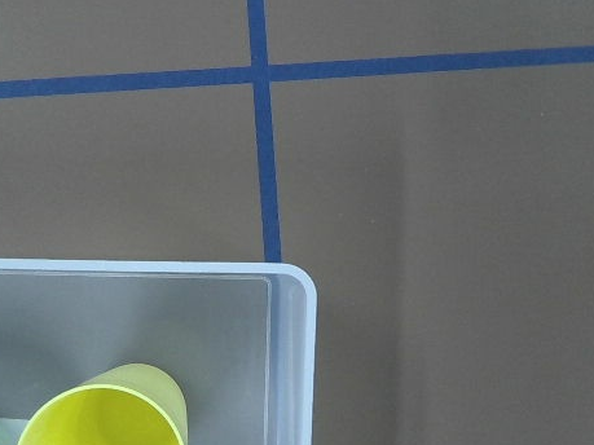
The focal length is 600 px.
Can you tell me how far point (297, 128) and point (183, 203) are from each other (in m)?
0.08

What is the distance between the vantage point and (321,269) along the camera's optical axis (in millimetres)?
359

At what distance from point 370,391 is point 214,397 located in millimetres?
93

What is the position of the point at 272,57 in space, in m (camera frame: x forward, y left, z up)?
(0.356, 0.015, 0.098)

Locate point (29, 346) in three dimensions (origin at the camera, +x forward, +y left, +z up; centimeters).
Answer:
(34.7, 15.6, -7.2)

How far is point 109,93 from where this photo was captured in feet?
1.15

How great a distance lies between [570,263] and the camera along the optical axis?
37.0cm

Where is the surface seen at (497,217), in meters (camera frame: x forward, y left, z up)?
(0.367, -0.120, 0.003)

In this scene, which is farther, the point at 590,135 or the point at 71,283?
the point at 590,135

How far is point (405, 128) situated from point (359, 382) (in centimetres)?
15.4

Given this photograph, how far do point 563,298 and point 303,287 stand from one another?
0.629 feet

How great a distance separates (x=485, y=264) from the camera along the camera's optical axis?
36.6 centimetres

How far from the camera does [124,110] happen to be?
35.0 cm

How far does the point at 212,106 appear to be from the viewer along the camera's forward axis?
1.160 feet

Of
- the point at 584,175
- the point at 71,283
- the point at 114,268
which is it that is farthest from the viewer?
the point at 584,175

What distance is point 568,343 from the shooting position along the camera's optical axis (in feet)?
1.22

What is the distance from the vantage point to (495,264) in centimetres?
36.7

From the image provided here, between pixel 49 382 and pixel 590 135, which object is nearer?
pixel 49 382

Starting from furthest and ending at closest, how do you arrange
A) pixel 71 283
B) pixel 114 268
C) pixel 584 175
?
1. pixel 584 175
2. pixel 71 283
3. pixel 114 268

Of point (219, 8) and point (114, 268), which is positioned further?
point (219, 8)

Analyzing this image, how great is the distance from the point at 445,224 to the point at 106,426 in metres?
0.23

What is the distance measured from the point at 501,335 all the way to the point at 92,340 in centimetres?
24.2

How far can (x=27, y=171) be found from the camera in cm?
34.6
